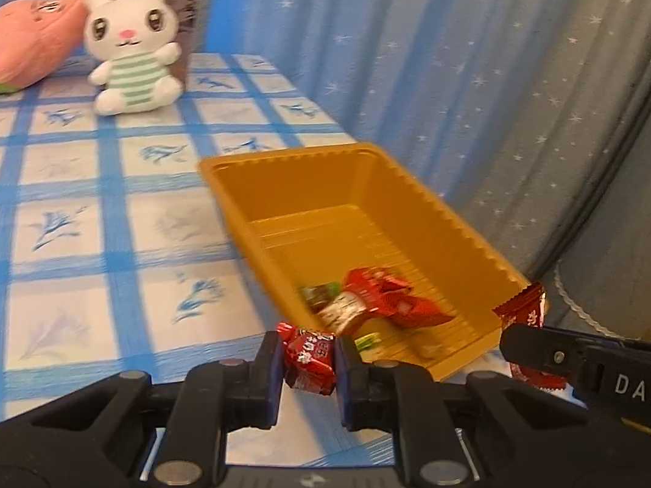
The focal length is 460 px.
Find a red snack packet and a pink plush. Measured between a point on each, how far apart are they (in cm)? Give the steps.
Red snack packet: pixel (308, 352), depth ≈ 14.4 cm
Pink plush: pixel (30, 36), depth ≈ 49.5 cm
Gap in the image plane ≈ 49.2 cm
Depth gap = 49.5 - 14.4 = 35.1 cm
Straight-line distance = √(gap in the image plane² + depth gap²) = √(49.2² + 35.1²) = 60.4 cm
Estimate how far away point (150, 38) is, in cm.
50.8
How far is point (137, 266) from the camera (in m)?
0.369
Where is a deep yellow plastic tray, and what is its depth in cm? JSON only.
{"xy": [311, 214], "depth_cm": 48.1}
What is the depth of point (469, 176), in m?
1.194
